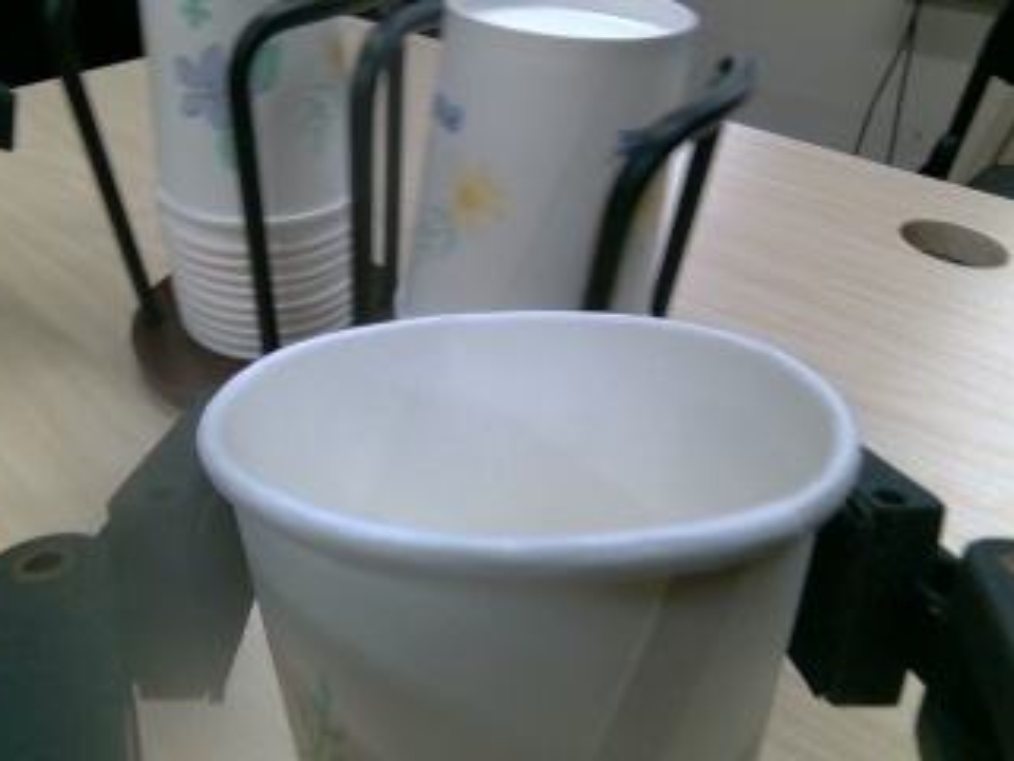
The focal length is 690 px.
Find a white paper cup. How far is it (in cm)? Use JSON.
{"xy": [533, 486], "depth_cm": 10.1}
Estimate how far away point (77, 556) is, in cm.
6.6
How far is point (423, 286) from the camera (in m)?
0.18
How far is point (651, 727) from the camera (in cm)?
6.0
